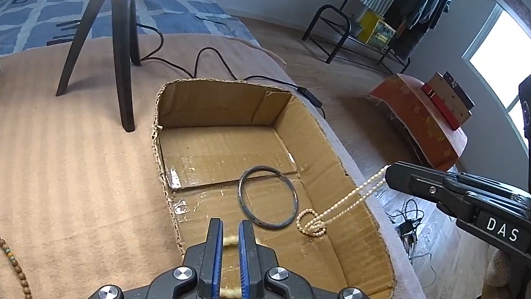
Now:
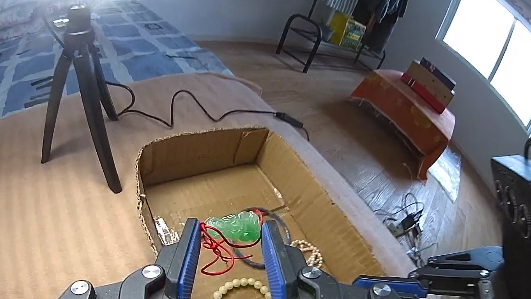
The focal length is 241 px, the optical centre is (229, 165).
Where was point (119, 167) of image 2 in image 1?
[136, 106]
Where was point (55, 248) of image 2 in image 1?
[55, 177]
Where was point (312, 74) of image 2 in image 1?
[335, 66]
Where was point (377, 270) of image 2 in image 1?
[381, 250]
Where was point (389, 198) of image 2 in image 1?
[391, 201]
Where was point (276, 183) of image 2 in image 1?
[291, 149]
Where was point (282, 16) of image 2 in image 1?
[313, 5]
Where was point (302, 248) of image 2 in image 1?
[310, 216]
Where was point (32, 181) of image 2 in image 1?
[42, 111]
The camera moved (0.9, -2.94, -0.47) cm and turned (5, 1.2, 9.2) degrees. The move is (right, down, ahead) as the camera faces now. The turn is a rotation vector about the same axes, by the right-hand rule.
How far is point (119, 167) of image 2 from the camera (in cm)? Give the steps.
In image 1: (136, 106)
Lens distortion: too large to triangulate
Estimated depth ≈ 28.0 cm
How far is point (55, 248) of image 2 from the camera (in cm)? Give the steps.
In image 1: (55, 177)
Lens distortion: too large to triangulate
Estimated depth ≈ 18.7 cm
